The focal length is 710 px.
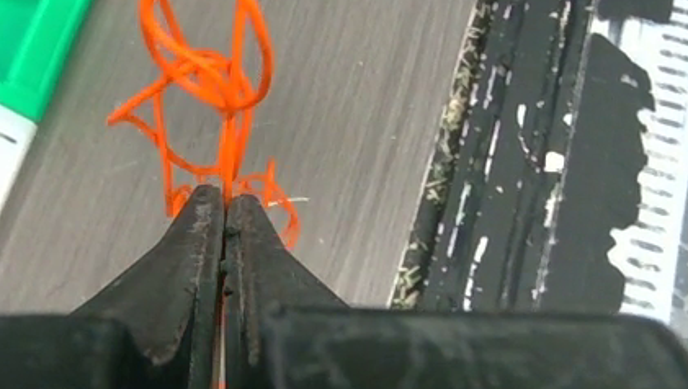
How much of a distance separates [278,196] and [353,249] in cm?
5.3

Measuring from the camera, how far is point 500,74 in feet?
1.485

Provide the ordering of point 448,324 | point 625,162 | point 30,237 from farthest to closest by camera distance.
1. point 625,162
2. point 30,237
3. point 448,324

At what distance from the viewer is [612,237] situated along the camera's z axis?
42.7 cm

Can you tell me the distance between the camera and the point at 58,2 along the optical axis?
403mm

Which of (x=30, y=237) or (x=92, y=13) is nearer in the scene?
(x=30, y=237)

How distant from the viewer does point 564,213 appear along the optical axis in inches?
16.87

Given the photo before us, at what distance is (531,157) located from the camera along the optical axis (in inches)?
17.25

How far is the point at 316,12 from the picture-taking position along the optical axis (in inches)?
17.95

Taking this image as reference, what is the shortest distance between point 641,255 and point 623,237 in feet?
0.042

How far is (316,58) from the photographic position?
17.62 inches

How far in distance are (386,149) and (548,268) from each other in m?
0.111

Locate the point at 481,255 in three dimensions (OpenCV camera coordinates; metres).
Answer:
(0.075, 0.033, 0.422)

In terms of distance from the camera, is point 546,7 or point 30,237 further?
point 546,7

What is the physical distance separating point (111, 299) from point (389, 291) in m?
0.336

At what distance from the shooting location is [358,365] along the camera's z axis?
0.035 metres

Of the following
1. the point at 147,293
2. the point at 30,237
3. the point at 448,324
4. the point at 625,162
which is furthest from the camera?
the point at 625,162

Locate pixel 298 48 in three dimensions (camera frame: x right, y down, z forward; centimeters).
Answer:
(-3.0, -9.4, 44.9)

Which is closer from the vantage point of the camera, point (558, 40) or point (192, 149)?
point (192, 149)

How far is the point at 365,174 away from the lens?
43.1 cm

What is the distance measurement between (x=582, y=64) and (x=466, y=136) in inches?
3.38

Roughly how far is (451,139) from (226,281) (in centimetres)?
35.4

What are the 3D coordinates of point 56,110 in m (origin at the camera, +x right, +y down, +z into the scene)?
(-0.184, -0.053, 0.430)
